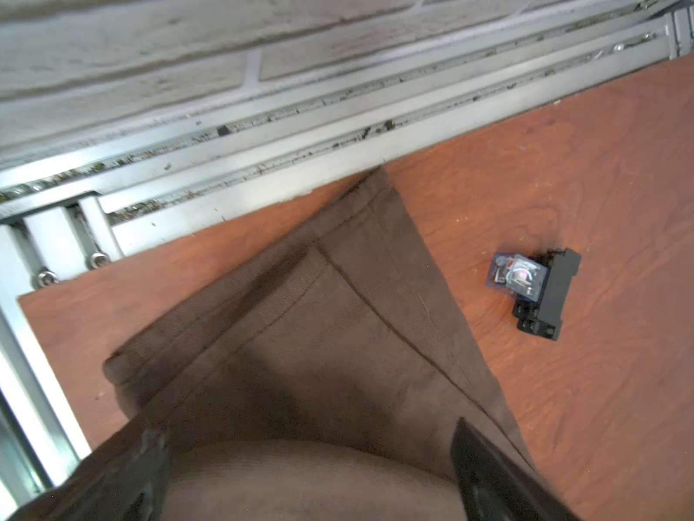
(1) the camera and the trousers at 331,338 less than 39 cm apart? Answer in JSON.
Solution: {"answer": true}
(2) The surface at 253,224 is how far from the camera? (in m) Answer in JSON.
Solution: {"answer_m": 0.184}
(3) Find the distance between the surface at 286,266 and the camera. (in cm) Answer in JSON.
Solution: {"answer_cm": 19.0}
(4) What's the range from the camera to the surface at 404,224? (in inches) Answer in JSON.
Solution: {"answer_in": 8.8}
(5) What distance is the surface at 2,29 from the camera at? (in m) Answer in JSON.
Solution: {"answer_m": 0.091}
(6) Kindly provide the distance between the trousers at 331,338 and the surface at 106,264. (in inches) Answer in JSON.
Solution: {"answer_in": 6.0}
